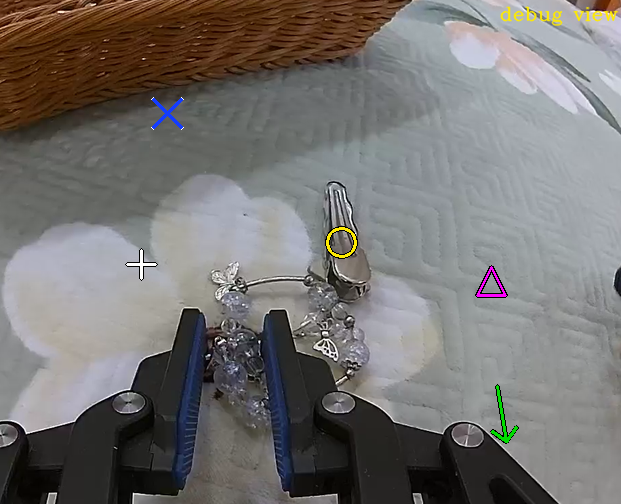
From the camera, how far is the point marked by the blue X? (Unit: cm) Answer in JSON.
{"result_cm": 18}
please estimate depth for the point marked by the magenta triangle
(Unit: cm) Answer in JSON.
{"result_cm": 16}
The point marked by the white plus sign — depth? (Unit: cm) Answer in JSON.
{"result_cm": 13}
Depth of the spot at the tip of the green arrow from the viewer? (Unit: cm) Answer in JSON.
{"result_cm": 12}
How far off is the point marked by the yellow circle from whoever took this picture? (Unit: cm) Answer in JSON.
{"result_cm": 16}
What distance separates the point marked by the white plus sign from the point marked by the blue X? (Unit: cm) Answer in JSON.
{"result_cm": 9}
